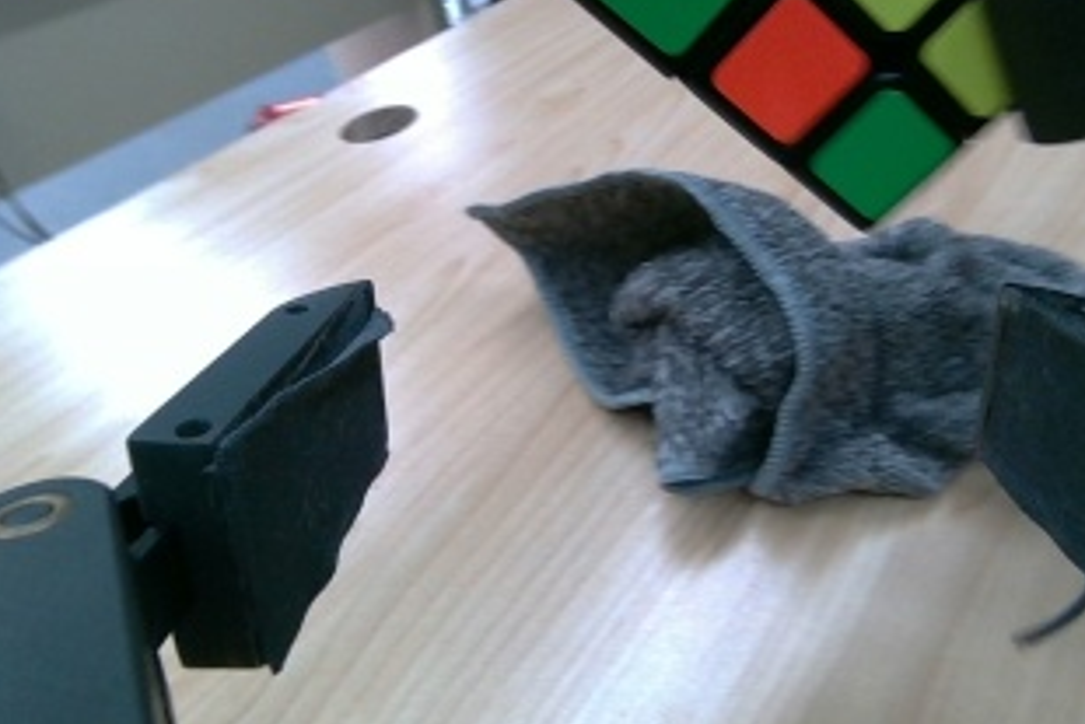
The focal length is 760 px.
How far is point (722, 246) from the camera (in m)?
0.23
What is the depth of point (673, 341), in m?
0.23
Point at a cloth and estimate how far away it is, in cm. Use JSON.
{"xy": [792, 351], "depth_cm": 20.5}
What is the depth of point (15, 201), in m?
1.31
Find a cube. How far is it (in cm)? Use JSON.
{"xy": [792, 57], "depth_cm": 9.7}
